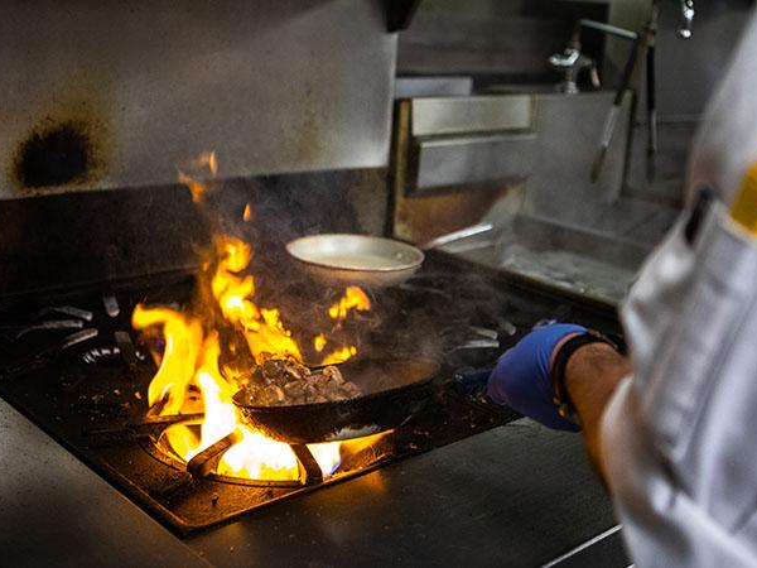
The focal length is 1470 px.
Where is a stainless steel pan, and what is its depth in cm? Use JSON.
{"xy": [366, 258], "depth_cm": 262.8}
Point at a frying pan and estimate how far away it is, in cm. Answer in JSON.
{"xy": [356, 412], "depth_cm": 195.0}
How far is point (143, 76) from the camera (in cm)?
252.3
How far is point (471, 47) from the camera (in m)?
3.235
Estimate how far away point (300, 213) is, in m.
2.846
